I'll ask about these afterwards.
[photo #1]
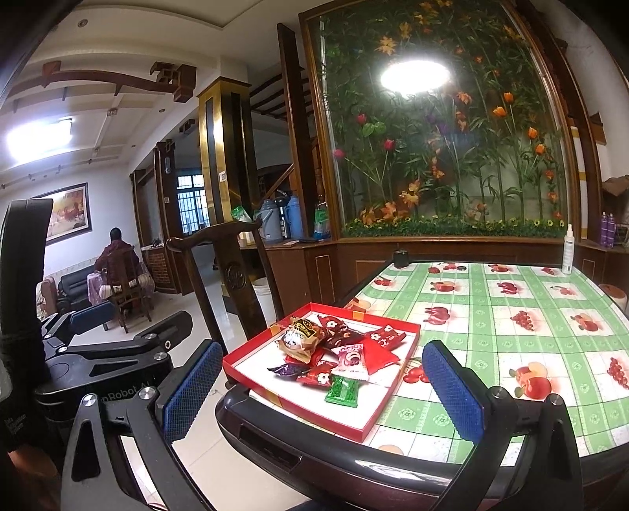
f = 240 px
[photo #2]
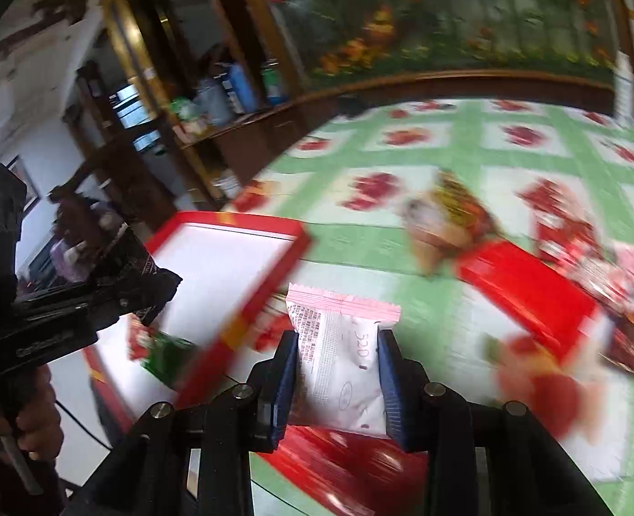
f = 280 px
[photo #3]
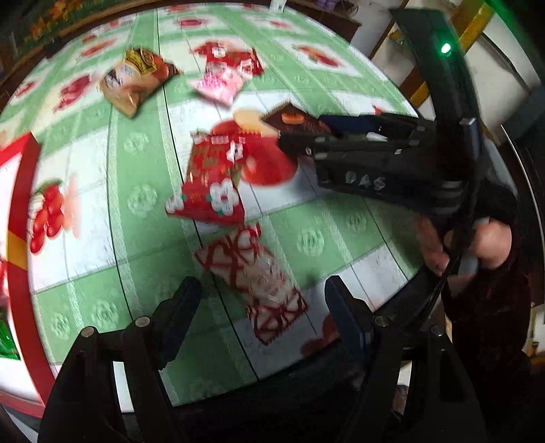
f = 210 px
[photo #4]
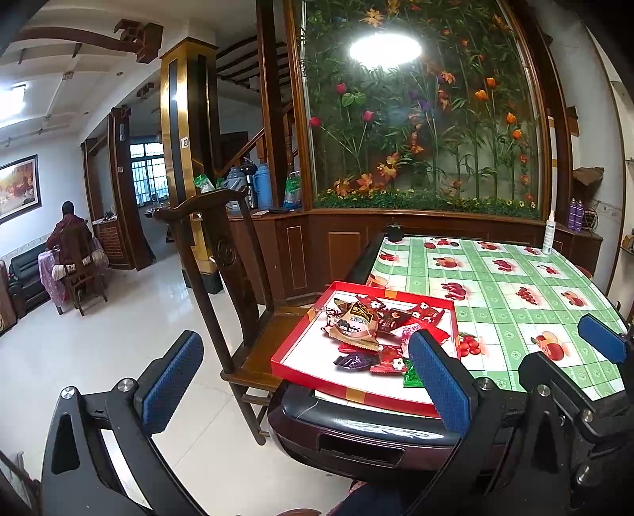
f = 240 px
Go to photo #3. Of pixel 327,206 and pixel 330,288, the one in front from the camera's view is pixel 330,288.
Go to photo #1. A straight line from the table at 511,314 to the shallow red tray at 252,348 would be 2 ft long.
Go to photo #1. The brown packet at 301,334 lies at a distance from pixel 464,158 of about 5 ft.
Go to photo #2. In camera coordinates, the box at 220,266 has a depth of 1 ft.
